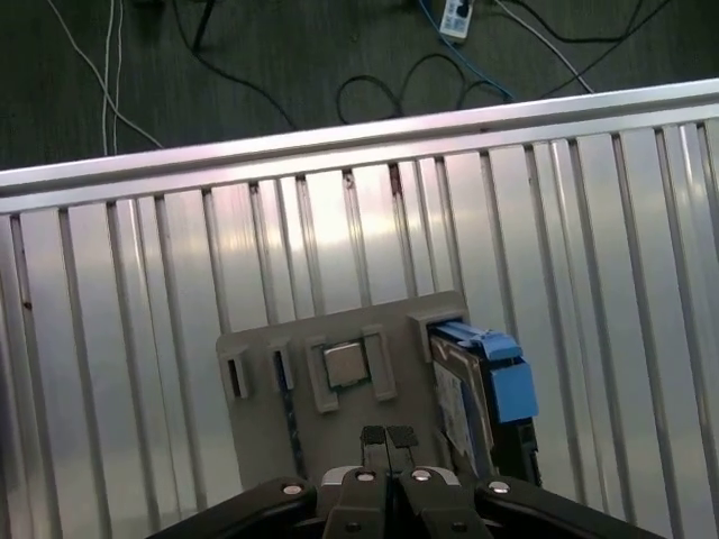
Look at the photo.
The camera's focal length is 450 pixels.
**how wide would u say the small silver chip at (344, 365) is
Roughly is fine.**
32 millimeters

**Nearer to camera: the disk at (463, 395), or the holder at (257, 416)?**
the disk

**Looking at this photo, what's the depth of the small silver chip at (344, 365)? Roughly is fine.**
357 millimeters

